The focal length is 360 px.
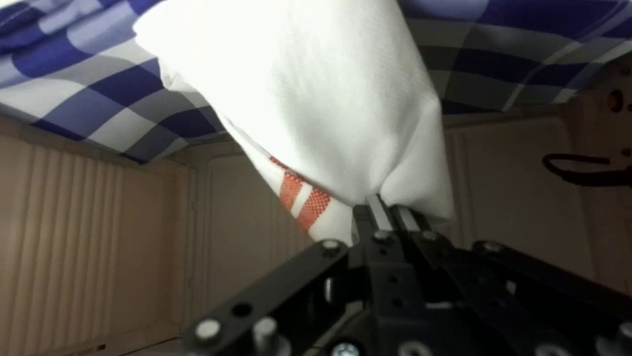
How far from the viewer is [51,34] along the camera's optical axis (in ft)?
0.67

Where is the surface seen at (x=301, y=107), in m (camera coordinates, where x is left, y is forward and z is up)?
(0.006, 0.159, 0.031)

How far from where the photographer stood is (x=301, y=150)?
15.8 cm

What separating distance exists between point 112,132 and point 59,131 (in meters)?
0.04

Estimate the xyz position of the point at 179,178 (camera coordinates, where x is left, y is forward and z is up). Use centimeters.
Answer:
(17.4, 46.4, 0.0)

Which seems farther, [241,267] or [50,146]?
[241,267]

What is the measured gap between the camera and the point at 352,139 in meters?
0.16

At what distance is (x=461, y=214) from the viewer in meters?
0.36

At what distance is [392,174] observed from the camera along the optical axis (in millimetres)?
156

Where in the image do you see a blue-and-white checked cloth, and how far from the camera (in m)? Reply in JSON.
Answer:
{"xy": [118, 109], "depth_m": 0.303}

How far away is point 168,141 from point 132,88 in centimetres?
10.3

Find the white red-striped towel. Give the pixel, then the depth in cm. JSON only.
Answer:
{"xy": [321, 99], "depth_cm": 15.9}

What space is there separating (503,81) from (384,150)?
0.14 meters

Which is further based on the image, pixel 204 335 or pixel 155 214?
pixel 155 214

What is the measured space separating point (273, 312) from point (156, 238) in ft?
1.23

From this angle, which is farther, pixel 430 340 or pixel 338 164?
pixel 338 164

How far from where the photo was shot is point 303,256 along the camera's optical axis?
0.12m

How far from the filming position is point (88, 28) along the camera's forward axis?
198 millimetres

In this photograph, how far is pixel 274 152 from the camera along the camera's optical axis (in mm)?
162
